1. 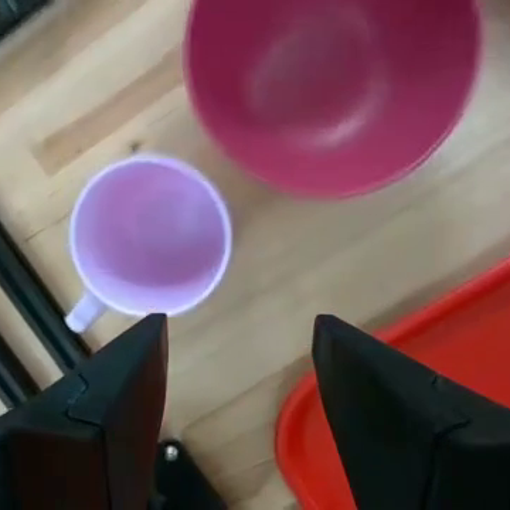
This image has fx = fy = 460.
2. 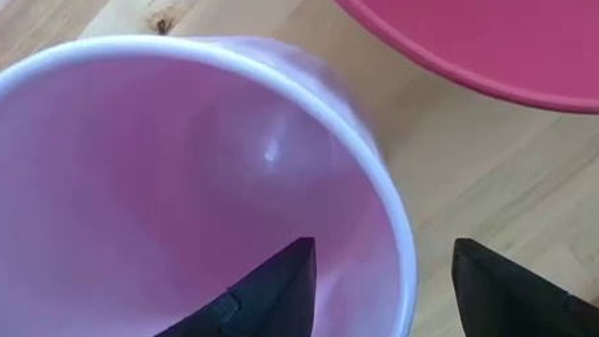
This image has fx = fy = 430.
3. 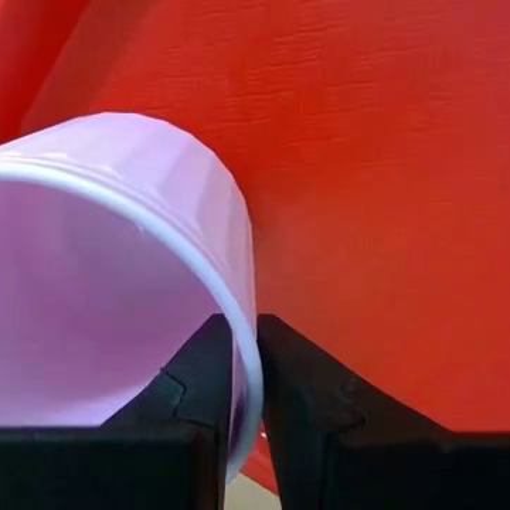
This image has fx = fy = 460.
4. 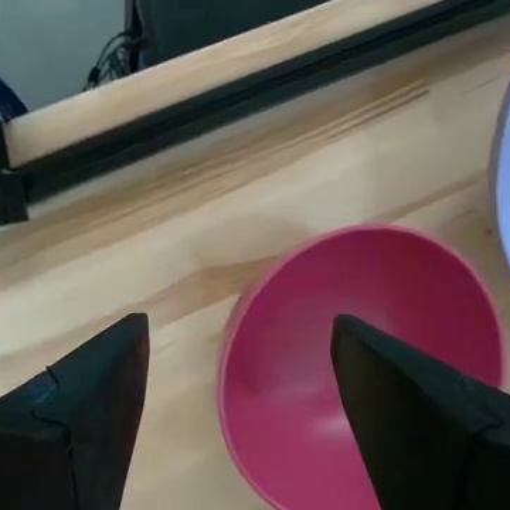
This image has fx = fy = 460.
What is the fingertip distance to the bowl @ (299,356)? 18.3 cm
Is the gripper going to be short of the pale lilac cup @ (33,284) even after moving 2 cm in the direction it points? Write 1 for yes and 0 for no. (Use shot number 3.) 1
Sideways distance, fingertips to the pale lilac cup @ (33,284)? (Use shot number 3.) 6.8 cm to the left
